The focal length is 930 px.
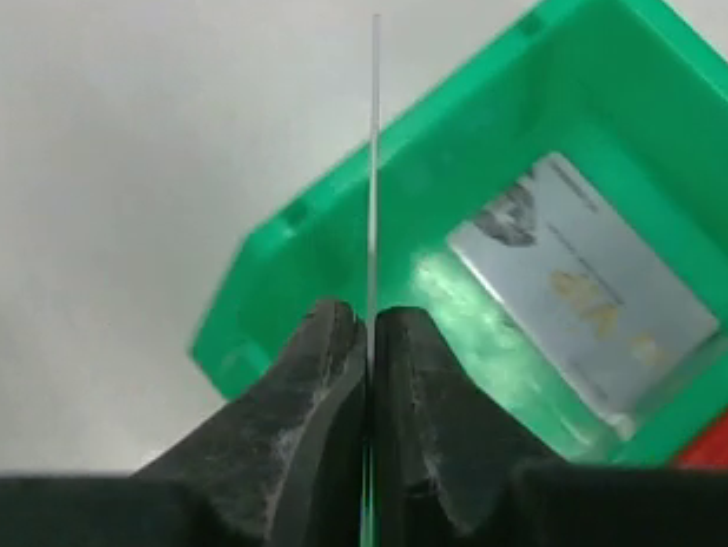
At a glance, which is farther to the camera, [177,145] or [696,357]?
[177,145]

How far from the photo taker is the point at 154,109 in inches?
14.12

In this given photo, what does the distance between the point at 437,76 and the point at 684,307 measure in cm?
12.4

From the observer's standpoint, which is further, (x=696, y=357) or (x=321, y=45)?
(x=321, y=45)

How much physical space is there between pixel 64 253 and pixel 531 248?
0.18 metres

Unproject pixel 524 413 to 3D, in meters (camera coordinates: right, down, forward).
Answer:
(0.055, 0.048, 0.314)

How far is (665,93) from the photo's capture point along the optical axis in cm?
26.9

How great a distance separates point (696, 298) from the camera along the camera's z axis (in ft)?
1.02

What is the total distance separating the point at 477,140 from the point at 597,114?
53mm

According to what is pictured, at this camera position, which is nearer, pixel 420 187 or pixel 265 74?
pixel 420 187

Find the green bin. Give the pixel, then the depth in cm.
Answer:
[674,159], 29.2 cm

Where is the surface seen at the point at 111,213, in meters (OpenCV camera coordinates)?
(-0.097, -0.023, 0.355)

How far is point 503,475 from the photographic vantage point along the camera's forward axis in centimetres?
7.7

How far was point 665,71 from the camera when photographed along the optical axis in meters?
0.26

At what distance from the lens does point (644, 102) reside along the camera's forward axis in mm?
281

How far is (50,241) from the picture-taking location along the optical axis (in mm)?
357

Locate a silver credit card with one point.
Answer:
[373,159]

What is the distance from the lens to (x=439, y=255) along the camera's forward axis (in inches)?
12.96
